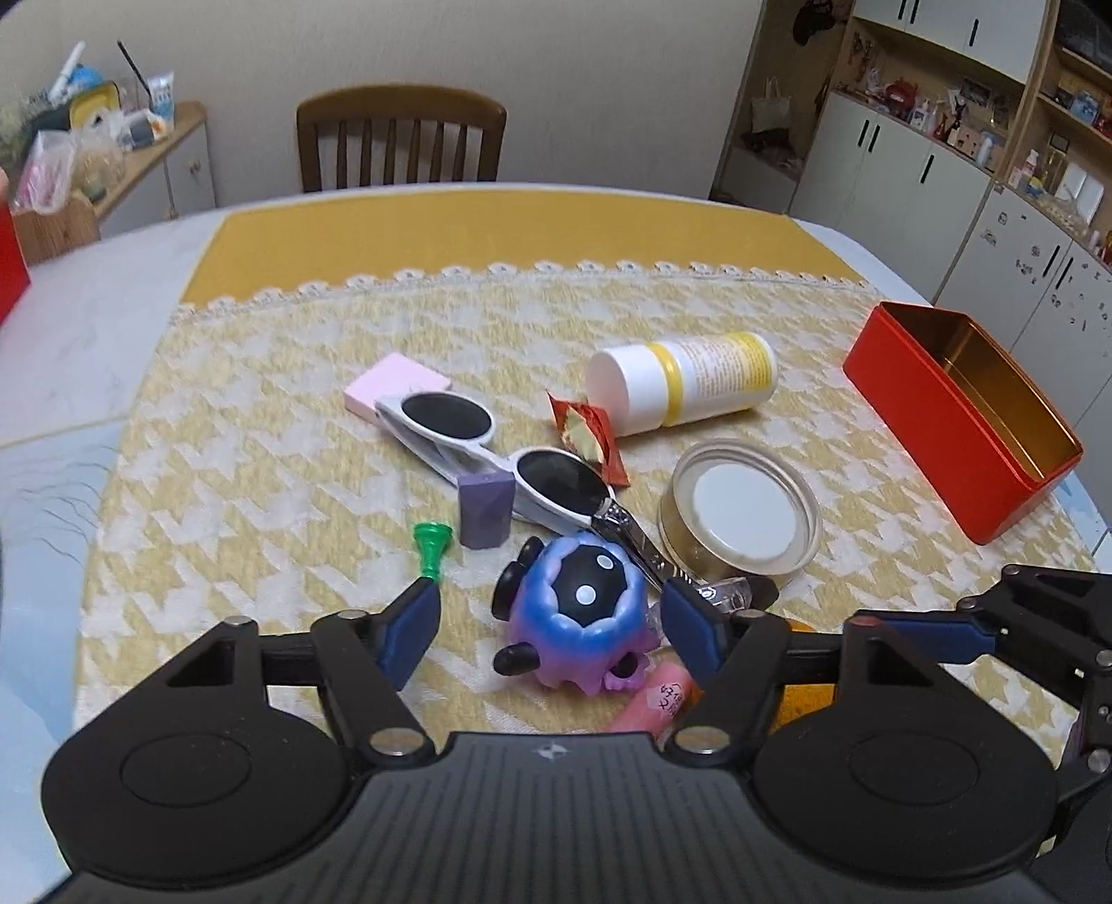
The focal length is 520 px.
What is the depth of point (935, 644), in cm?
13.2
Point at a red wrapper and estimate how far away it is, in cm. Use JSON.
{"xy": [611, 469], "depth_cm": 23.4}
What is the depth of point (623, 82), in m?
0.983
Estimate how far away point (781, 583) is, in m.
0.208
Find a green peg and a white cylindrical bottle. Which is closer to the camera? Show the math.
Green peg: at (430, 535), depth ~ 20.2 cm
White cylindrical bottle: at (673, 381), depth ~ 24.7 cm
Depths: 20.2 < 24.7
Answer: green peg
